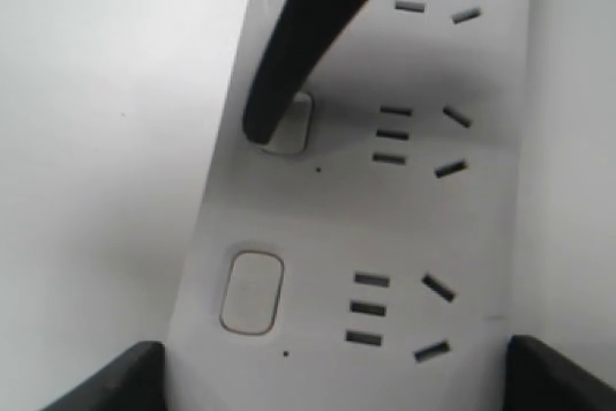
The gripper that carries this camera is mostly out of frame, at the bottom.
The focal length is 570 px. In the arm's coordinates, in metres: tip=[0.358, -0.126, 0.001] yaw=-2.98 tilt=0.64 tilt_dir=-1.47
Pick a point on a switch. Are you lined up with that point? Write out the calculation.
Switch: at (294, 129)
Where the gripper would land if lowered straight down: (331, 405)
Offset right in the image ≈ -0.009 m
Offset up in the image ≈ 0.061 m
Image right, in the arm's axes = (cos(yaw), sin(yaw)) = (cos(-2.98), sin(-2.98)) = (-0.987, -0.161)
Image up, in the arm's axes = (-sin(yaw), cos(yaw)) = (0.161, -0.987)
Move = offset right · image right + offset up · image up = -0.009 · (-0.987, -0.161) + 0.061 · (0.161, -0.987) = (0.019, -0.059) m
New position = tip + move = (0.358, -0.126) + (0.019, -0.059) = (0.377, -0.185) m
Distance to move = √(0.019² + (-0.059)²) = 0.062 m
Lined up (within 0.02 m)? 0.062 ≥ 0.02, so no
